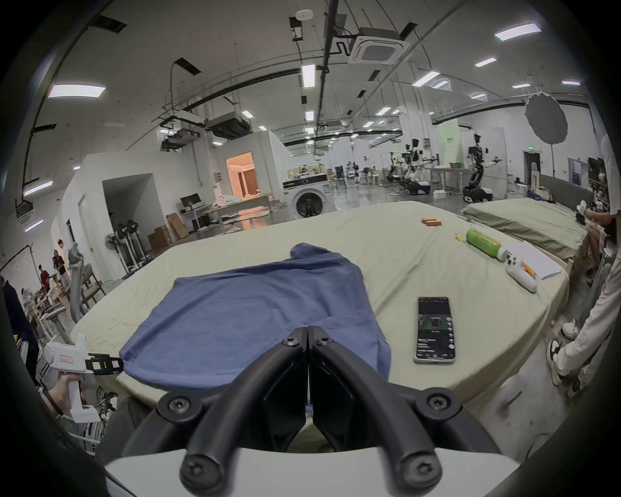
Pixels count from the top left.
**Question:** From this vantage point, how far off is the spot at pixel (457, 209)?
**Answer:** 271cm

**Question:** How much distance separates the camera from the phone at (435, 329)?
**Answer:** 25cm

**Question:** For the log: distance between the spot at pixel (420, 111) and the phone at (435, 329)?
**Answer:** 826cm

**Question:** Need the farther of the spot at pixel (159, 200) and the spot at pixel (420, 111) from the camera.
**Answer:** the spot at pixel (420, 111)

